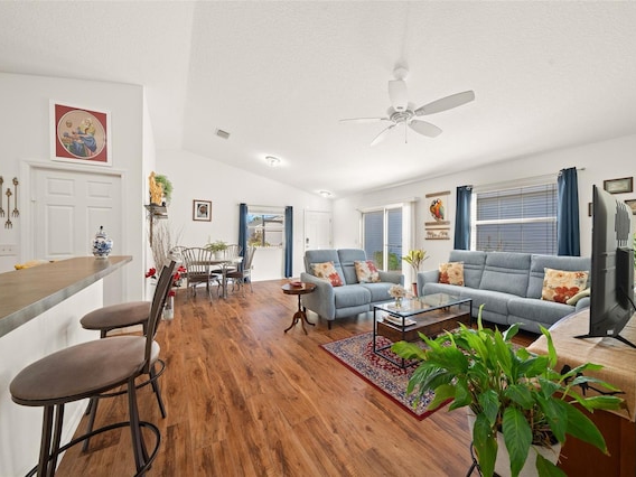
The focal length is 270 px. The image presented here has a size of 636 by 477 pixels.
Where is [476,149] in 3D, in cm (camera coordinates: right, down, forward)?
(223, -125, 364)

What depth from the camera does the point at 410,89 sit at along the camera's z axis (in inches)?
103

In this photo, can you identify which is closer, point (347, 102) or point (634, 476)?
point (634, 476)

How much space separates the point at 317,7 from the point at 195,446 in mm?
3032

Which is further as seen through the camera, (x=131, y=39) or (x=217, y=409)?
(x=131, y=39)

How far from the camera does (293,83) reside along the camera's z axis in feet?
9.65

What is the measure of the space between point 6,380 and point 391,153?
14.3 ft

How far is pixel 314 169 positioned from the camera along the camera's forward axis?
5544 mm

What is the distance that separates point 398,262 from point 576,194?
10.6 feet

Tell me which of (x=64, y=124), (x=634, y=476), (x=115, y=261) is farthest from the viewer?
(x=64, y=124)

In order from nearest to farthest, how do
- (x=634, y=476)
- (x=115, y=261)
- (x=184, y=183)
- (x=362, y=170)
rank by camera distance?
1. (x=634, y=476)
2. (x=115, y=261)
3. (x=362, y=170)
4. (x=184, y=183)

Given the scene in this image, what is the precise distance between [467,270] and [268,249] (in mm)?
4677

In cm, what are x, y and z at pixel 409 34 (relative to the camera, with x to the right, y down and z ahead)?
(72, -160, 205)

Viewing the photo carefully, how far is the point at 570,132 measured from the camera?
297 cm

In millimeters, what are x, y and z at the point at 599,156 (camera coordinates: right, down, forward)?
(3421, -1000, 3097)

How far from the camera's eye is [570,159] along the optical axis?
10.9 feet

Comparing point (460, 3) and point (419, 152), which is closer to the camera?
point (460, 3)

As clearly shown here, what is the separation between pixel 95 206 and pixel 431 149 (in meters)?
4.37

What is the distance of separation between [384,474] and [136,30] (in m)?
3.71

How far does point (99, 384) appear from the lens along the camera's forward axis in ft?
3.09

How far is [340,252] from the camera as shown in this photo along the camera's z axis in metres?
4.19

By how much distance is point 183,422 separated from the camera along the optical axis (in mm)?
1690

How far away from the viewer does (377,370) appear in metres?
2.24
